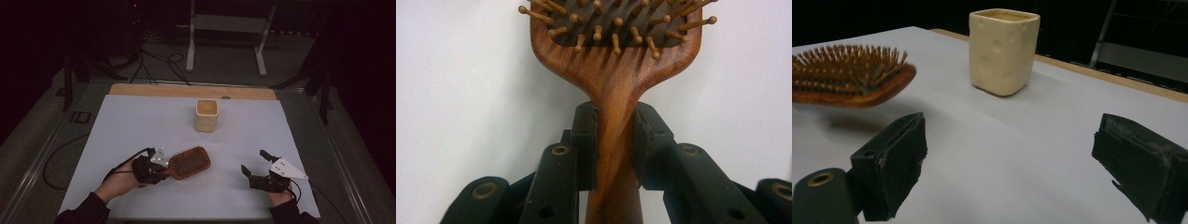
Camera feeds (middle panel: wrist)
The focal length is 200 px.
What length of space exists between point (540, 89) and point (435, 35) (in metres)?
0.106

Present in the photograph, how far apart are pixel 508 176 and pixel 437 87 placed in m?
0.094

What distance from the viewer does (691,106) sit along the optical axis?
15.0 cm

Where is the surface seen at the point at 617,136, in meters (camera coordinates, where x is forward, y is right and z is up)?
(0.089, 0.010, -0.010)

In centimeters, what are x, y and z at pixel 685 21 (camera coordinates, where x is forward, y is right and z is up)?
(8.5, 3.9, 3.9)

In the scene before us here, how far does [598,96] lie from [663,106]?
80 mm

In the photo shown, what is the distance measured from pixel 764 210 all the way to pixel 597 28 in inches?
3.22

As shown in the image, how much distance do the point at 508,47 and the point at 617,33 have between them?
0.115 meters

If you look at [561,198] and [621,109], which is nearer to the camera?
[561,198]

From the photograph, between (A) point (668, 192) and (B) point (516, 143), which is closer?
(A) point (668, 192)

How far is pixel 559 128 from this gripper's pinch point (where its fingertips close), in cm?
5.1

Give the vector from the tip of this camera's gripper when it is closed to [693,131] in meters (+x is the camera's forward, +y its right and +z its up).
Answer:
(0.033, 0.062, -0.006)

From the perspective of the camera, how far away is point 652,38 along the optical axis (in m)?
0.087

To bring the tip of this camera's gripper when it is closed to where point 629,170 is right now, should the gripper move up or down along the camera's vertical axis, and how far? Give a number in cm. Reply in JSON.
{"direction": "down", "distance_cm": 1.8}

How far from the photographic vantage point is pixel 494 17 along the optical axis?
0.569 feet

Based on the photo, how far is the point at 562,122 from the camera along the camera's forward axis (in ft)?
0.496

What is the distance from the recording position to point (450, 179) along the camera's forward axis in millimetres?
145

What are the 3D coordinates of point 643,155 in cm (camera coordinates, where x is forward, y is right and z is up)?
(7.7, 1.9, -1.6)

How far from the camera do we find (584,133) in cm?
7.4

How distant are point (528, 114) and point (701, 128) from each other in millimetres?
127

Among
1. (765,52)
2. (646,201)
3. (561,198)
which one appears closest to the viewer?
(561,198)

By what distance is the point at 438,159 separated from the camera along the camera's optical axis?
5.83 inches

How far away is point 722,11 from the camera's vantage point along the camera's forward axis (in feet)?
0.548

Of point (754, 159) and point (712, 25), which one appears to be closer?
point (754, 159)

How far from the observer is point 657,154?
0.237 feet

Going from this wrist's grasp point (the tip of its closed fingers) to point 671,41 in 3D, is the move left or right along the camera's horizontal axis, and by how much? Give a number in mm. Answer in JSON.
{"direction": "right", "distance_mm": 24}

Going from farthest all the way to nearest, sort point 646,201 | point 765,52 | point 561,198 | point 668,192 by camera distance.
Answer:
point 765,52
point 646,201
point 668,192
point 561,198
